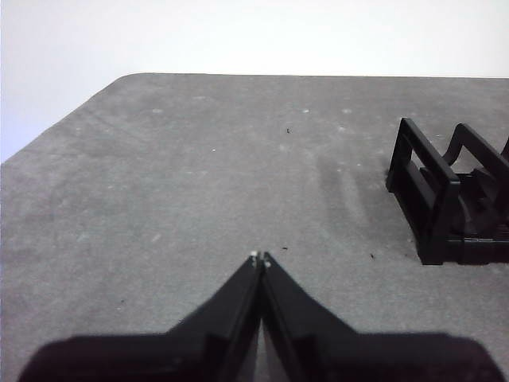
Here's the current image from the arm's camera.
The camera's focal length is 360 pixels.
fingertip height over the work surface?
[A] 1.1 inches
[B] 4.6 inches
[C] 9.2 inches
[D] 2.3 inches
B
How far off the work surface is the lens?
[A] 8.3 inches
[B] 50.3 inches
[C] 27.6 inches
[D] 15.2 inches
A
